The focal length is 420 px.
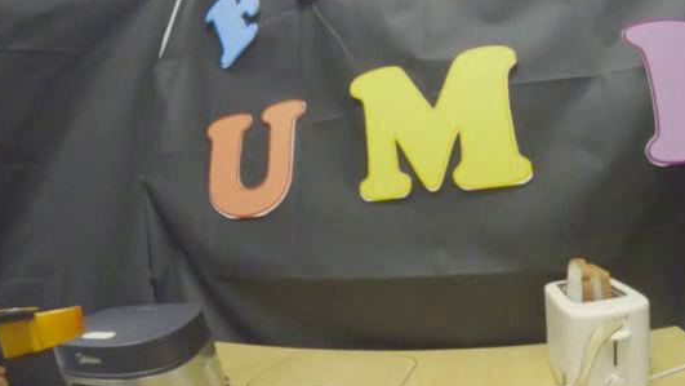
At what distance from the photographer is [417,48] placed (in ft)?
2.768

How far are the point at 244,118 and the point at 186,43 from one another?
0.480 metres

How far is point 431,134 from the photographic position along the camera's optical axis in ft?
2.650

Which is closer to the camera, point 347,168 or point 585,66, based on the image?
point 585,66

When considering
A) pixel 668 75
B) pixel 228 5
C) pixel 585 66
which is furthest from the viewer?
pixel 228 5

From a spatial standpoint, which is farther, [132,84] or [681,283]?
[132,84]

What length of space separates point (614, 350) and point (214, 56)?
126.3 cm

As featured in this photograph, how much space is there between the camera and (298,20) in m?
1.030

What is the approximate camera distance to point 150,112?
4.167ft

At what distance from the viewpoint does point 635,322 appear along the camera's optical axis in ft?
1.356

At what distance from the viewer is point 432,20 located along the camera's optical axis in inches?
32.99

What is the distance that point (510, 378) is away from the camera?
1.927 feet

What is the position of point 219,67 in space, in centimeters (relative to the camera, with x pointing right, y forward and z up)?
(-37.3, 116.0, 41.4)

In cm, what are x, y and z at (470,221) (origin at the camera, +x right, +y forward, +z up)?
(23.5, 75.8, -5.6)

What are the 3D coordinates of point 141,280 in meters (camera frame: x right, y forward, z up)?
(-0.641, 1.186, -0.269)

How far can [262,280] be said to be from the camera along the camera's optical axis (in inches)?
39.68

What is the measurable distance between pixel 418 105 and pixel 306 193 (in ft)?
1.072

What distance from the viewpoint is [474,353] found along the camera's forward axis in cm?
73.8

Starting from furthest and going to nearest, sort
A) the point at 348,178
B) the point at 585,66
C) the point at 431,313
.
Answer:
the point at 348,178 > the point at 431,313 > the point at 585,66

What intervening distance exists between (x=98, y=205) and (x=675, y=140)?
4.544ft

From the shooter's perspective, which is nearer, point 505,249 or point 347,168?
point 505,249

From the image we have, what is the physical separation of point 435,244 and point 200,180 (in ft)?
2.252

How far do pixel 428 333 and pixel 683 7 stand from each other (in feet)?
2.960
